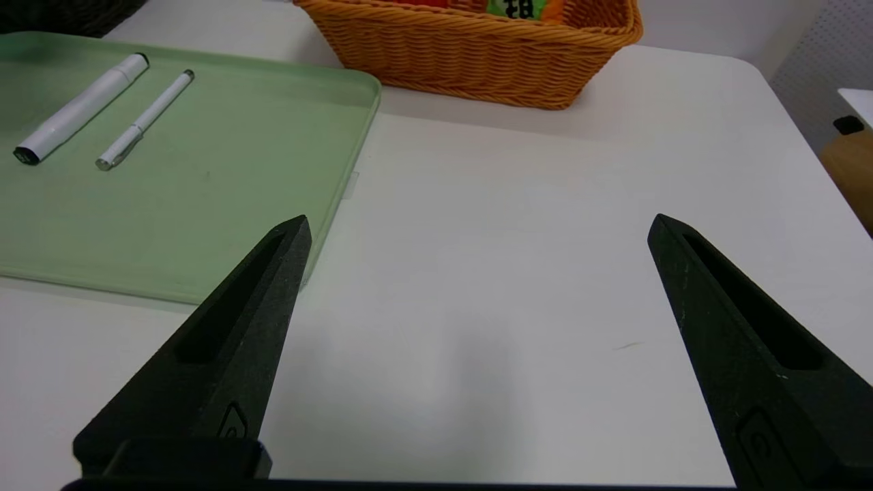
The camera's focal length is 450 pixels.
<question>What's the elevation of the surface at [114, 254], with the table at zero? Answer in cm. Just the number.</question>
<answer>0.0</answer>
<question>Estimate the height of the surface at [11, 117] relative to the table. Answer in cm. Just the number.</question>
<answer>0.0</answer>
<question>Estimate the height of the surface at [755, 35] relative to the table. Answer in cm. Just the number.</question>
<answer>2.8</answer>
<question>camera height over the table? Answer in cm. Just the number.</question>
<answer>22.7</answer>
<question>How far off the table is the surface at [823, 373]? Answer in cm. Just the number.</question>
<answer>16.2</answer>
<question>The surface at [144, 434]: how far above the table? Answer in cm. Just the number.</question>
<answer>15.9</answer>
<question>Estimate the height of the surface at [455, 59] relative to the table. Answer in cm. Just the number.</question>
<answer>4.4</answer>
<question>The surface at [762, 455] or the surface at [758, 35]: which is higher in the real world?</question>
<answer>surface at [762, 455]</answer>
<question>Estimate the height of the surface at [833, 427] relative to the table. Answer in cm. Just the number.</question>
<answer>16.4</answer>
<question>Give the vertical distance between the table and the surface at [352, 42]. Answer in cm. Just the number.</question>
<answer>4.6</answer>
